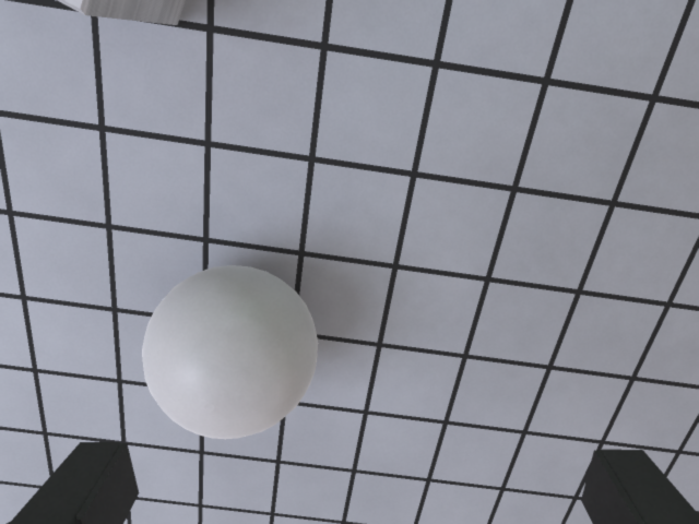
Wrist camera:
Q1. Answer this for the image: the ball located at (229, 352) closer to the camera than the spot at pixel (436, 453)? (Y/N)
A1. Y

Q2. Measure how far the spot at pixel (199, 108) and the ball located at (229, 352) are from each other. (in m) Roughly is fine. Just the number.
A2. 0.08

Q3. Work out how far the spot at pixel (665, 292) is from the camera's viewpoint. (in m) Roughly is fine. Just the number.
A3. 0.18

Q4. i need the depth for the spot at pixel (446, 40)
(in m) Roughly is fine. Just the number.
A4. 0.15

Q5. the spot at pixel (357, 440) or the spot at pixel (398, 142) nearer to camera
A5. spot at pixel (398, 142)

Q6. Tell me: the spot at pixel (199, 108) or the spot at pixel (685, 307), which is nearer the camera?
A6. spot at pixel (199, 108)

